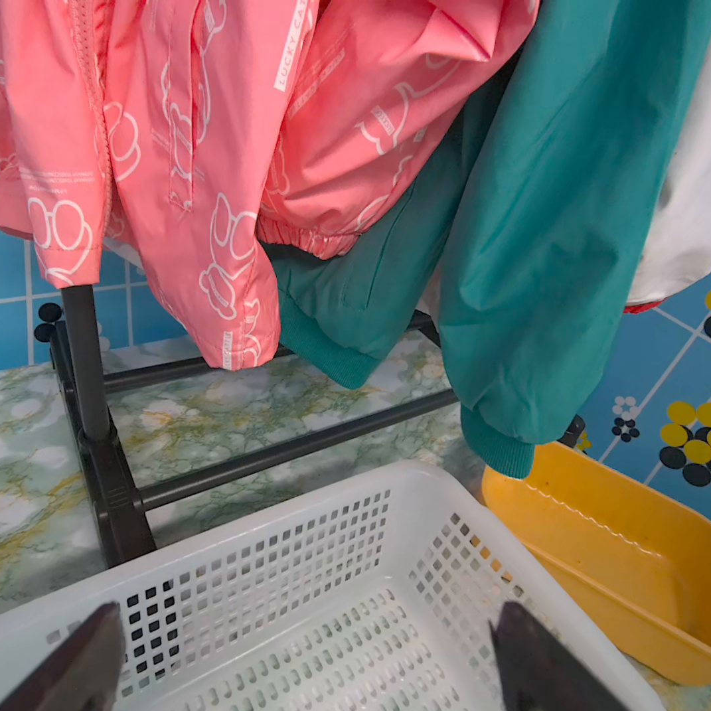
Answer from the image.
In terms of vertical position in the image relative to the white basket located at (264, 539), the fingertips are further down.
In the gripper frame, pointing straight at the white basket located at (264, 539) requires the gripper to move down.
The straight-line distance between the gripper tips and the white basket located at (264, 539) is 220 mm.
